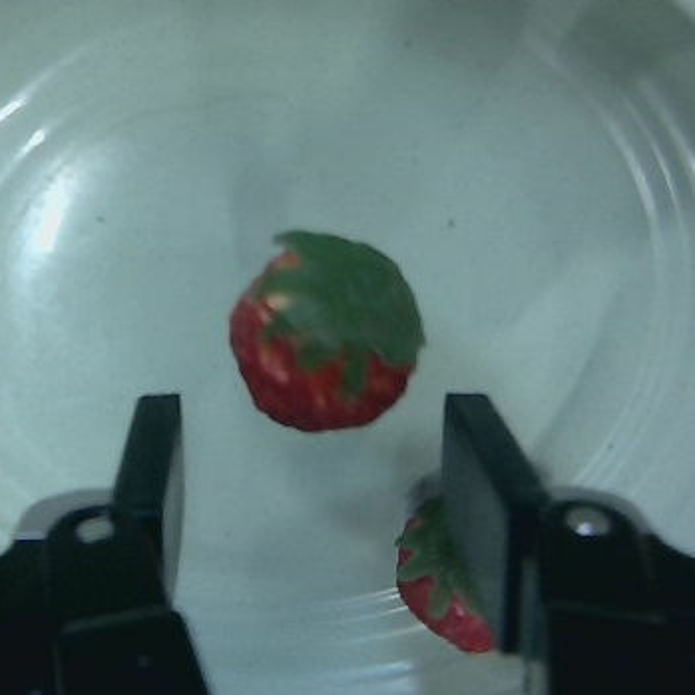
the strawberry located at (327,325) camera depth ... 16.6 cm
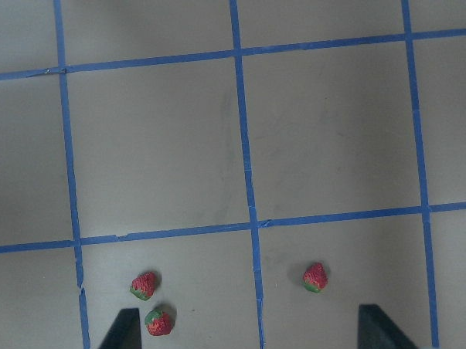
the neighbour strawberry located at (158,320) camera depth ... 46.5 cm
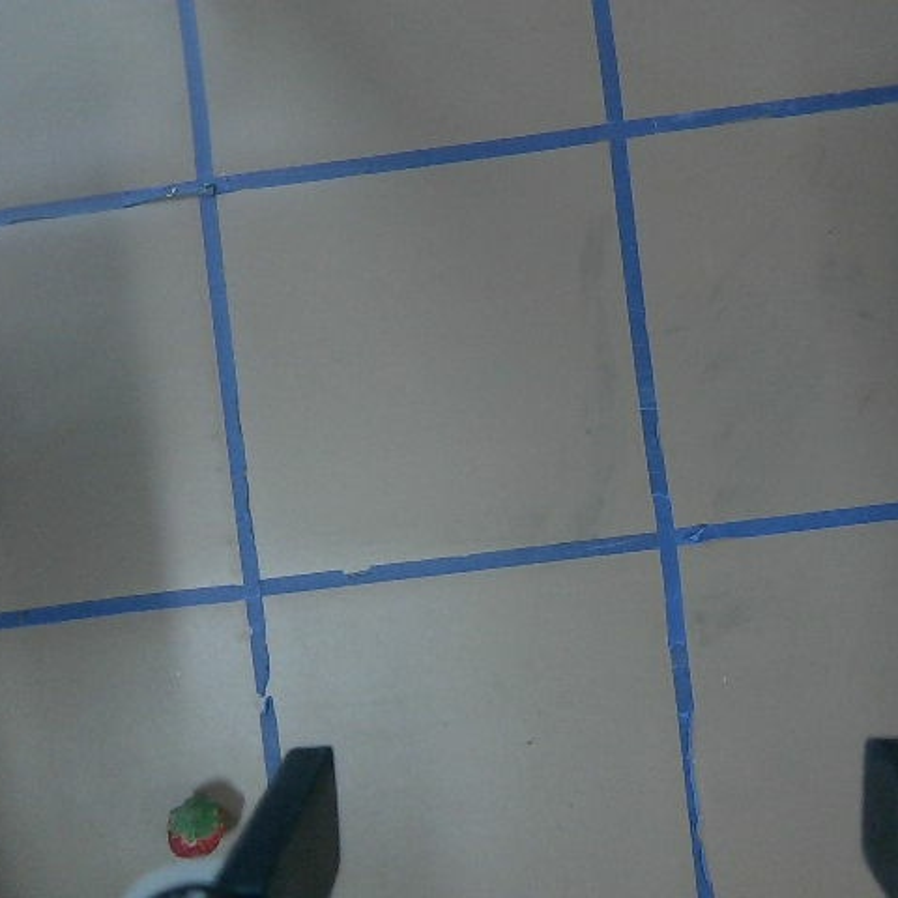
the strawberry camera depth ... 48.4 cm
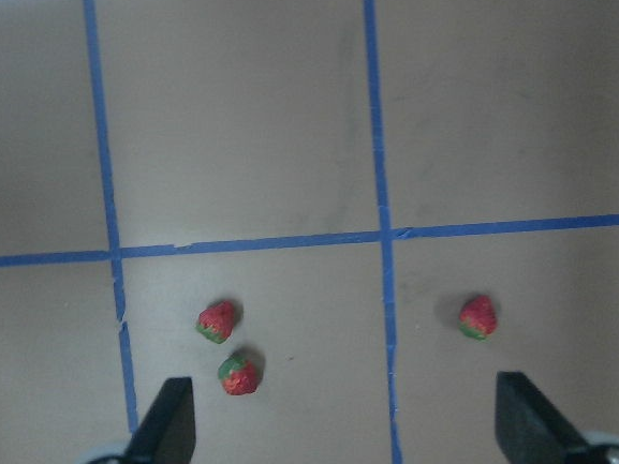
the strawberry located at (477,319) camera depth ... 42.2 cm
